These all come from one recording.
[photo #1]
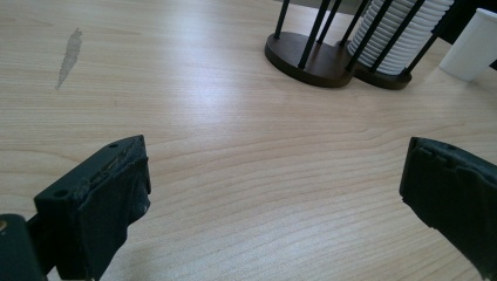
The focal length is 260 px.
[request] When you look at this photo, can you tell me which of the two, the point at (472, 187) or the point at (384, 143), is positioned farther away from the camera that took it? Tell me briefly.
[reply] The point at (384, 143) is the more distant one.
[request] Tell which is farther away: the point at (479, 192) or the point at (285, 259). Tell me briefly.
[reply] The point at (285, 259) is the more distant one.
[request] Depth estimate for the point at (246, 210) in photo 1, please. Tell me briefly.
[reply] Depth: 14.1 cm.
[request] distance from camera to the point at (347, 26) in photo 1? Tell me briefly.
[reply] About 47.2 cm.
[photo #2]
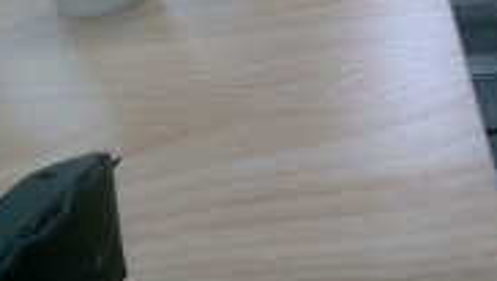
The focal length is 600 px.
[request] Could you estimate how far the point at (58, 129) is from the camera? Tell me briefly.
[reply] The point at (58, 129) sits about 24.1 cm away.
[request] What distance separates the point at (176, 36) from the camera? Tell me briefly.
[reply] Roughly 28.4 cm.
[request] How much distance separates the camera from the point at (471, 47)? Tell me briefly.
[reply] Its depth is about 141.1 cm.
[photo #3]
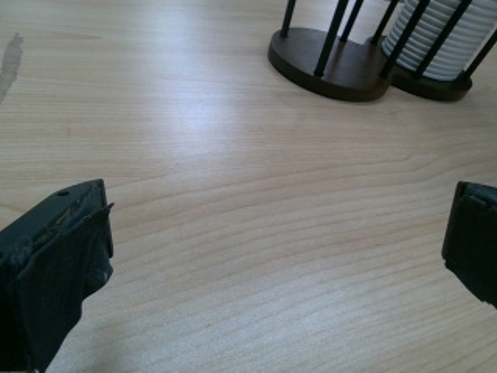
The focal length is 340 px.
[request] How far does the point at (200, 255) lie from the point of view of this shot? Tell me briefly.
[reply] It's roughly 13.8 cm from the lens.
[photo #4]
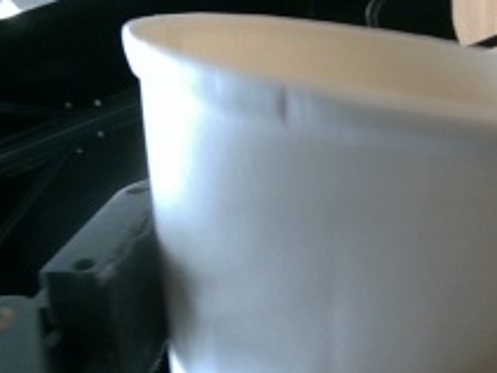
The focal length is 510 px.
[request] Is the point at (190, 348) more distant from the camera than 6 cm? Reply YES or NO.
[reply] YES
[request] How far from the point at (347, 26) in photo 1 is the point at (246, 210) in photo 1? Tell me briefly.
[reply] About 45.5 cm.
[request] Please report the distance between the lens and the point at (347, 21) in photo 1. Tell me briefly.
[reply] I'd estimate 49.6 cm.
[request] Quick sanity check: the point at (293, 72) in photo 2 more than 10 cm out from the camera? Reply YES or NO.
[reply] YES
